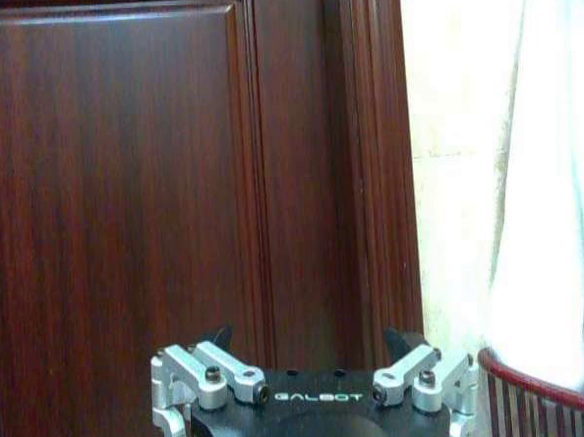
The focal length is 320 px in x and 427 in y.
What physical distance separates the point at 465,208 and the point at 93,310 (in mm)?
563

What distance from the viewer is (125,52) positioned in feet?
1.66

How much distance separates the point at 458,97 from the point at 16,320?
2.283 ft

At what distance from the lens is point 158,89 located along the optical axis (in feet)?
1.67

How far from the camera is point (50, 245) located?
48.8cm

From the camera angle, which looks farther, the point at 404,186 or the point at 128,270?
the point at 128,270

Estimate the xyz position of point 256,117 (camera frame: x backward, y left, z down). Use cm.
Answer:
(-52.1, 5.7, -12.3)

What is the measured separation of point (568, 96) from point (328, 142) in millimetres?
347

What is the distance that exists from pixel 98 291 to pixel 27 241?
4.72 inches

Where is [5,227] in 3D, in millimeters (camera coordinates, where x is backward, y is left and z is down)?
(-482, 433, 10)

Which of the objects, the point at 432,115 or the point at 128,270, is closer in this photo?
the point at 432,115

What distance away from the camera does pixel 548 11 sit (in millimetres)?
463

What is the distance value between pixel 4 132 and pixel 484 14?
28.34 inches

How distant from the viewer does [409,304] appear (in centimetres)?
40.7

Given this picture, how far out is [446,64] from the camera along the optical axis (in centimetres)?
44.6

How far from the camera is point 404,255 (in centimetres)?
41.0

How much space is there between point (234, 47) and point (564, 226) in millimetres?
533

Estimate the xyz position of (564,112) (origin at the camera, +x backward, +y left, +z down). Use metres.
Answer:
(-0.458, -0.393, -0.115)

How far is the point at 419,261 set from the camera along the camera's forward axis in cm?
43.0

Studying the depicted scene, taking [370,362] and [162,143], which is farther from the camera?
[162,143]

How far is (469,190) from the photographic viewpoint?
0.44 meters
